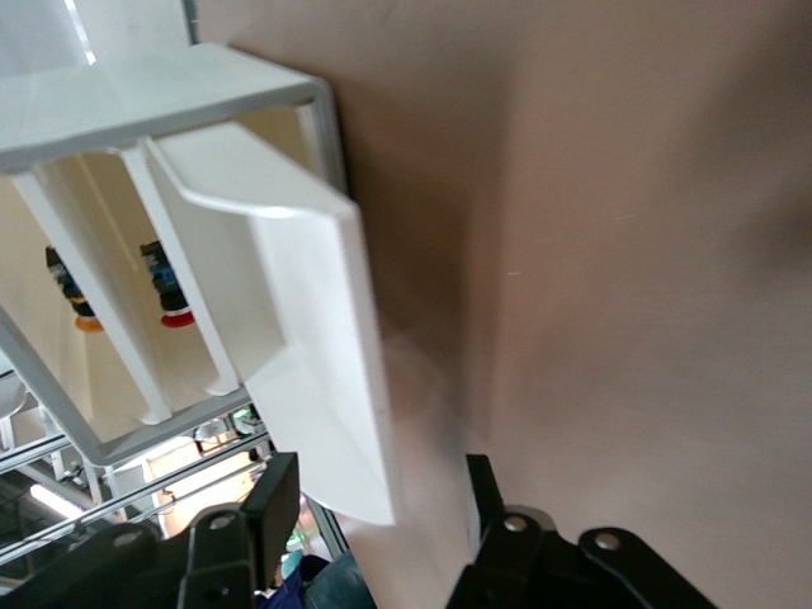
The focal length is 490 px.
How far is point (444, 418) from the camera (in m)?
0.44
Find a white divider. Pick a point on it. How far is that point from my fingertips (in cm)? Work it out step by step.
Where the fingertips would meet: at (379, 495), depth: about 16.4 cm
White divider: at (269, 237), depth: about 40.7 cm
Forward = object depth - fingertip depth = 40.7 - 16.4 = 24.3 cm
Right of the fingertips: about -10.6 cm
Down from the fingertips: about -12.2 cm
Straight-line distance = sqrt(forward^2 + right^2 + down^2) = sqrt(24.3^2 + (-10.6)^2 + (-12.2)^2) = 29.2 cm
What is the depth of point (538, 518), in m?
0.12
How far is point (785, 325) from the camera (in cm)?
16.1
